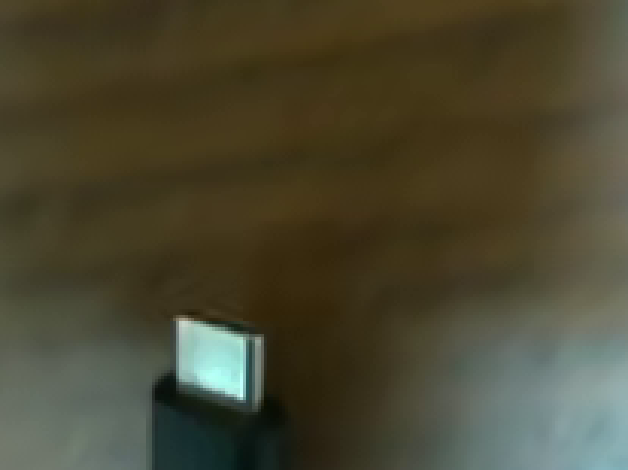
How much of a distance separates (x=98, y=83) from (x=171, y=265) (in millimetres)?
16

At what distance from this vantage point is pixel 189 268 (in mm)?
83

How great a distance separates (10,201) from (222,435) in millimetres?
27

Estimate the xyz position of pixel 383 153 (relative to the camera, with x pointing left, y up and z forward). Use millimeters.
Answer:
(-5, 6, 78)

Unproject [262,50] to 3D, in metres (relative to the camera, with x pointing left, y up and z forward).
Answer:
(0.004, 0.014, 0.076)

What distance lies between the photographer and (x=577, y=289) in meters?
0.080

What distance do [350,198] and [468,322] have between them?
0.047ft

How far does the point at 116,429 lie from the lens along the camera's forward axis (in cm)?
8.9

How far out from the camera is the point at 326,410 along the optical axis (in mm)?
86

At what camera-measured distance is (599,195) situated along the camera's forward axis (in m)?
0.077

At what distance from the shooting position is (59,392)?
8.9 centimetres

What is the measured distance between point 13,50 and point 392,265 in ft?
0.115

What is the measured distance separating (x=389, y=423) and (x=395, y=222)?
0.061 ft

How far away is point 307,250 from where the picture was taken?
0.081 metres

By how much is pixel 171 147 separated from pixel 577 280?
0.112 ft

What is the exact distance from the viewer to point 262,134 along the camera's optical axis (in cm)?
7.8

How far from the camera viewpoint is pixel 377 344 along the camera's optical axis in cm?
8.4

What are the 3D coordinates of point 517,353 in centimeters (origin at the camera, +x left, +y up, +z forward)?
(-1.7, -1.0, 8.3)
